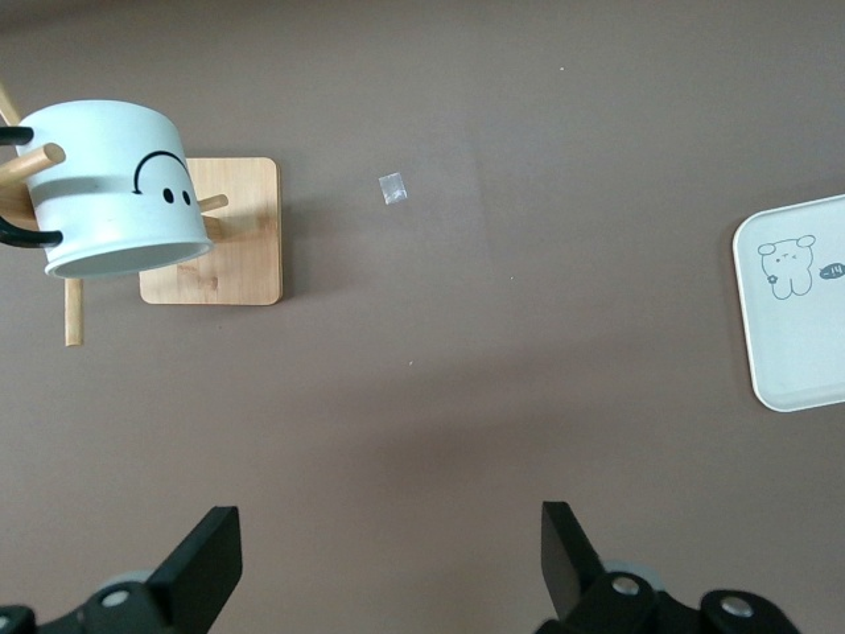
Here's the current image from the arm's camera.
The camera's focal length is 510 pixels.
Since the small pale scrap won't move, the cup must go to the right in the image to meet it.
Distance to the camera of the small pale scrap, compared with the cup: farther.
